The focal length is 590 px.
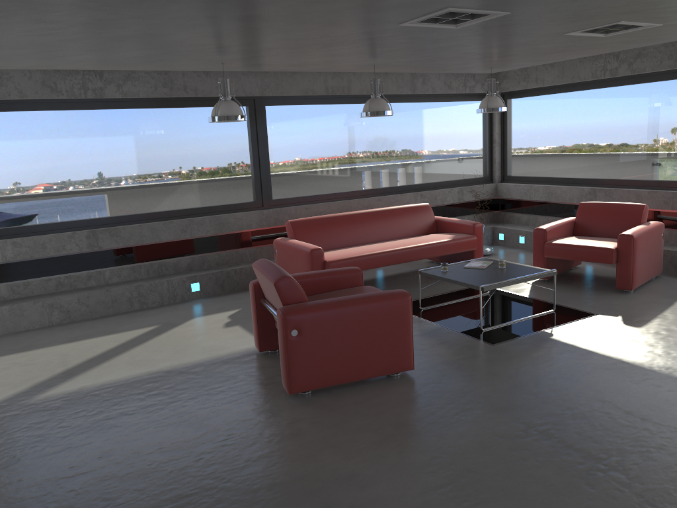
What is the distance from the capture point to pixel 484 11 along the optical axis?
3994 mm

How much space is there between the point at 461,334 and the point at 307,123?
162 inches

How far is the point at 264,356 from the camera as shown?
5175mm

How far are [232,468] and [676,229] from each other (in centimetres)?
651

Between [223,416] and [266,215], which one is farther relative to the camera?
[266,215]

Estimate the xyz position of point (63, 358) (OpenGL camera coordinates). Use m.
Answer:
(-2.53, -0.97, -5.40)

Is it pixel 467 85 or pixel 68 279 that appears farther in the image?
pixel 467 85

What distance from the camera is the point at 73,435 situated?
12.8 ft

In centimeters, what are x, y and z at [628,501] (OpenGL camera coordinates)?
(143, -122, -290)

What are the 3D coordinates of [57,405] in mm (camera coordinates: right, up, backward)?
(-2112, -1134, -4402)

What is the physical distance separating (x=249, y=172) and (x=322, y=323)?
4.14 metres

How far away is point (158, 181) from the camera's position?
7312 mm

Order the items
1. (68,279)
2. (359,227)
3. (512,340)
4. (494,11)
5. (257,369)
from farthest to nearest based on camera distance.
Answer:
1. (359,227)
2. (68,279)
3. (512,340)
4. (257,369)
5. (494,11)

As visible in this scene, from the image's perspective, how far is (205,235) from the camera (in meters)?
7.55

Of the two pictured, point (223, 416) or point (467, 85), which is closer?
point (223, 416)

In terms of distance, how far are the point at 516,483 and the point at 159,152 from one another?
5.79m

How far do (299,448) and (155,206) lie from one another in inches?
182

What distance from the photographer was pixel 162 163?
24.0 feet

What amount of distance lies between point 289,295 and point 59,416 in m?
1.85

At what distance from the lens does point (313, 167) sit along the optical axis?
837 cm

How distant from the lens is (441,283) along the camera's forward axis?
7359mm

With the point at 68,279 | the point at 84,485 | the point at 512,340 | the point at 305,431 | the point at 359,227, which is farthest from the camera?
the point at 359,227

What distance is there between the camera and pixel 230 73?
743cm
